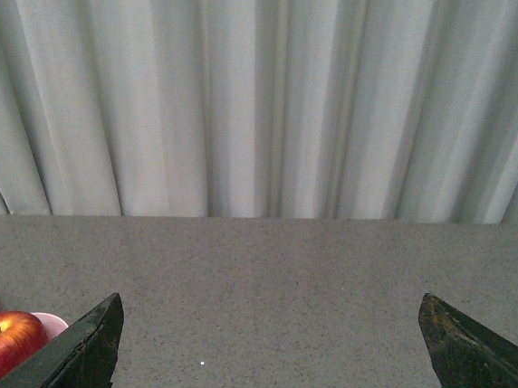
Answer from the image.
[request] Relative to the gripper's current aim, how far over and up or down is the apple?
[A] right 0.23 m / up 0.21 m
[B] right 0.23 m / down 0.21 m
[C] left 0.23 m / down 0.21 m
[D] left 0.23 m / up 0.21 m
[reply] C
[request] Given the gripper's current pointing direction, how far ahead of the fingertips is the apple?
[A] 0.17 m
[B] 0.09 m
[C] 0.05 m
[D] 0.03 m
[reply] A
